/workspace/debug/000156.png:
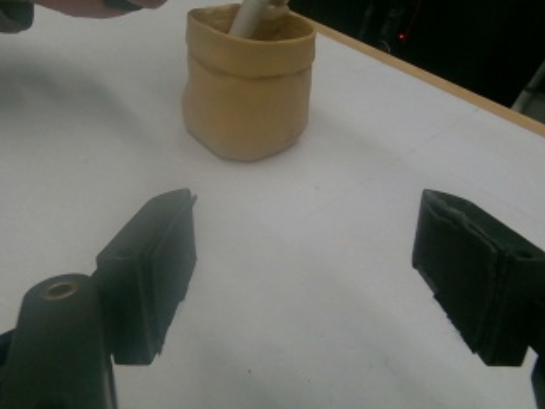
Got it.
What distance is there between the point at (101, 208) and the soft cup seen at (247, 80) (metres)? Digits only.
0.103
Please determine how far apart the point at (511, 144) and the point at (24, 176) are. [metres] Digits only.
0.373
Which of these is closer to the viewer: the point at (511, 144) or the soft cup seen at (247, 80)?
soft cup seen at (247, 80)
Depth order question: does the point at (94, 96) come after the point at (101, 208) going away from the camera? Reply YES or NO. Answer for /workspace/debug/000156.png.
YES
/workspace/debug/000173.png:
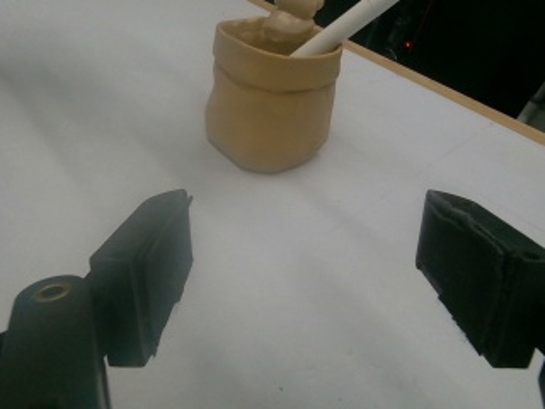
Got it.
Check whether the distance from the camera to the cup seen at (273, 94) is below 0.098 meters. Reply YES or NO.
NO
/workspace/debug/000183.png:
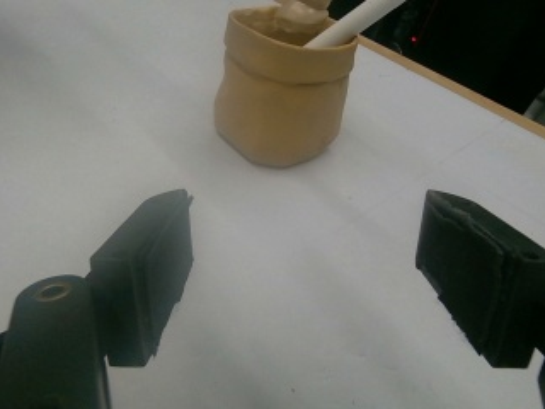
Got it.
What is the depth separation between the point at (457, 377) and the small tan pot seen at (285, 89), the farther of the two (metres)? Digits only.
0.044
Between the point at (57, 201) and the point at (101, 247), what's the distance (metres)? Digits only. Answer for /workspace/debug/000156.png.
0.041
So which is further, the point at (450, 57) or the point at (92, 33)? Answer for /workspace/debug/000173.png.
point at (450, 57)
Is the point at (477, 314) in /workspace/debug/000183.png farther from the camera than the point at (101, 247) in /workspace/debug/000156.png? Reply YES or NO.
NO
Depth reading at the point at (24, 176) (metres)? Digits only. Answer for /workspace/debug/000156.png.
0.199
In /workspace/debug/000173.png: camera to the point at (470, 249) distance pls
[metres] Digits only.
0.078
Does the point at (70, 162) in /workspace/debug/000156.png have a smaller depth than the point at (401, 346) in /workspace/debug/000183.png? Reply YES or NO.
NO
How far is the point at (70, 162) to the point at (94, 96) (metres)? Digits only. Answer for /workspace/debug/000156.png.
0.081
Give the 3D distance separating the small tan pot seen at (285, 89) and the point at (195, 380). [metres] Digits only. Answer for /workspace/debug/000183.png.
0.146
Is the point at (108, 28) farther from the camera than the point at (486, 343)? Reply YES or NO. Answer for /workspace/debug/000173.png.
YES
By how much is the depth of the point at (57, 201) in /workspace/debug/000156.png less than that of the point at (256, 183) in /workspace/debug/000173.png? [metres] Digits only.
0.045
